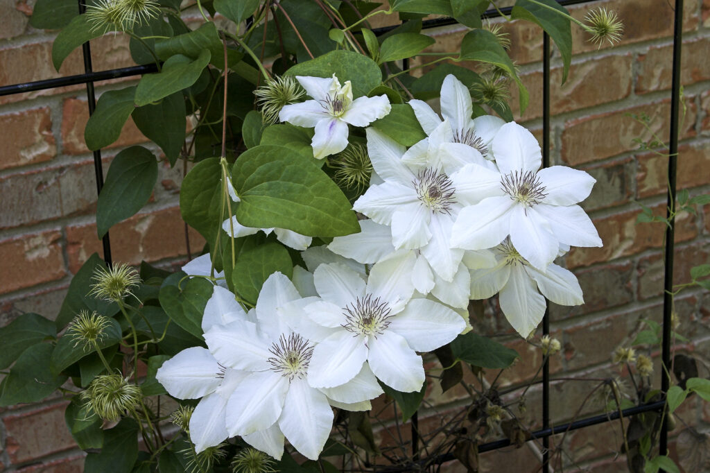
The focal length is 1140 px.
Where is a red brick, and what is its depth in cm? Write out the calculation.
Location: (135, 239)
Edges: (66, 246), (196, 232)
Apparent size = √((196 - 66)² + (246 - 232)²) = 131 px
True size ≈ 19.2 cm
Depth = focal length · true size / apparent size = 1140 · 19.2 / 131 = 167.1 cm
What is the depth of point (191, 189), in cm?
101.2
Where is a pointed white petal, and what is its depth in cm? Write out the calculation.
Location: (306, 419)
Edges: (300, 379), (313, 460)
Apparent size = √((313 - 300)² + (460 - 379)²) = 82 px
True size ≈ 6.9 cm
Depth = focal length · true size / apparent size = 1140 · 6.9 / 82 = 95.9 cm
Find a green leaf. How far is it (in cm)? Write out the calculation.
Location: (289, 195)
Edges: (234, 168), (358, 227)
Apparent size = √((358 - 234)² + (227 - 168)²) = 137 px
True size ≈ 11.7 cm
Depth = focal length · true size / apparent size = 1140 · 11.7 / 137 = 97.4 cm
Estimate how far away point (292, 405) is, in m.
0.973
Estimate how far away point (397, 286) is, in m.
0.989
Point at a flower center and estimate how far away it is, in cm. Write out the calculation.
Location: (367, 316)
Edges: (346, 320), (389, 313)
Apparent size = √((389 - 346)² + (320 - 313)²) = 44 px
True size ≈ 3.8 cm
Depth = focal length · true size / apparent size = 1140 · 3.8 / 44 = 98.5 cm
